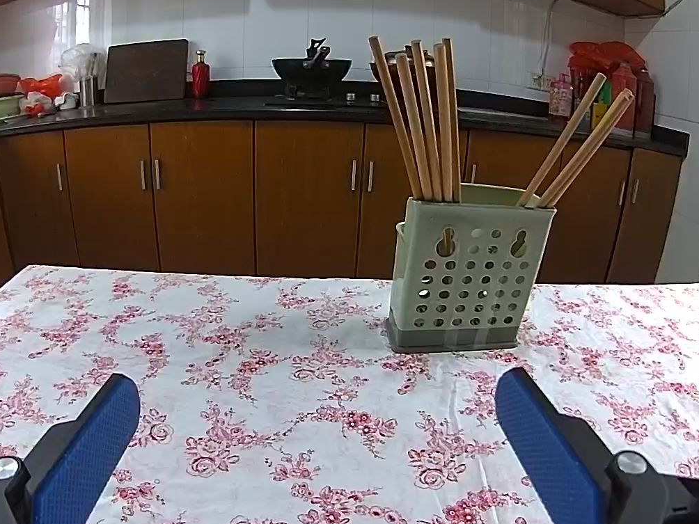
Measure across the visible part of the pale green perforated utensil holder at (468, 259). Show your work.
Actual size: about 15.3 cm
Edge pixels: (461, 350), (479, 184)
Apparent size = sqrt((479 - 461)^2 + (350 - 184)^2) = 167 px
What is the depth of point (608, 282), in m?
1.63
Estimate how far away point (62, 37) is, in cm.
172.0
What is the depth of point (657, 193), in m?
1.48
